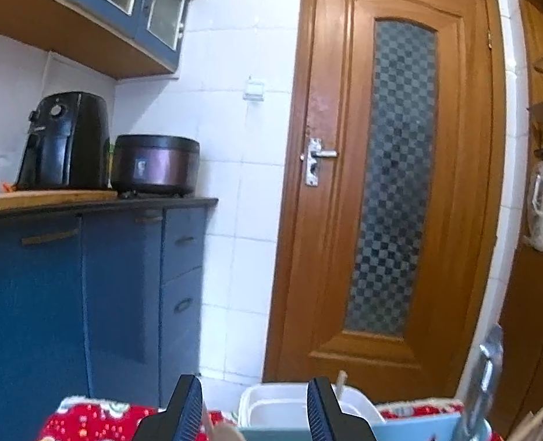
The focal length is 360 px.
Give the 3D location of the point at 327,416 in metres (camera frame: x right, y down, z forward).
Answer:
(0.016, 0.053, 0.088)

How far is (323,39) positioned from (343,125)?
1.233ft

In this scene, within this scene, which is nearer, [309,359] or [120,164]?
[120,164]

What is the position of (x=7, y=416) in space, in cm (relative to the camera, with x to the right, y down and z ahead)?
(-45.7, 31.0, 42.3)

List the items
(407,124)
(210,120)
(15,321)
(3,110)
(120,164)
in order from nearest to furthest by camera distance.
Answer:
(15,321) < (3,110) < (120,164) < (407,124) < (210,120)

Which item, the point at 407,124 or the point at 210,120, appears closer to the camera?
the point at 407,124

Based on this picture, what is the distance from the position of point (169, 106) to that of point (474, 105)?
1.248 meters

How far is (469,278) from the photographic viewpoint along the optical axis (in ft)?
4.184

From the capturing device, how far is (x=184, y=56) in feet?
4.659

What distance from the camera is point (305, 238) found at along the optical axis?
53.60 inches

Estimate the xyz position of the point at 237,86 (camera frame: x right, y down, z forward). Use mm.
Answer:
(-133, -553, 1396)

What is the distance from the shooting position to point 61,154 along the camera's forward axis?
80.5cm

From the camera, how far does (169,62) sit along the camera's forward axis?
4.401 ft

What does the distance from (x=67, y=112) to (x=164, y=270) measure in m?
0.560

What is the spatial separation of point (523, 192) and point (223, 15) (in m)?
1.401

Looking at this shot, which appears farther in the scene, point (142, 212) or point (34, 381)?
point (142, 212)

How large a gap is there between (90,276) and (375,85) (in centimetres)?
118.4

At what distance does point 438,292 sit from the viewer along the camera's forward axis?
1.299 metres

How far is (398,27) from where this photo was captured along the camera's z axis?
1269 mm

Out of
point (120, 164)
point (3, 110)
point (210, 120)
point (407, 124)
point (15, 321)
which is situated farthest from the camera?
point (210, 120)

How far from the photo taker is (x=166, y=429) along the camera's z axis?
7.8cm

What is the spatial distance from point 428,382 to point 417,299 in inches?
14.80

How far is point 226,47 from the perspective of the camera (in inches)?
54.79
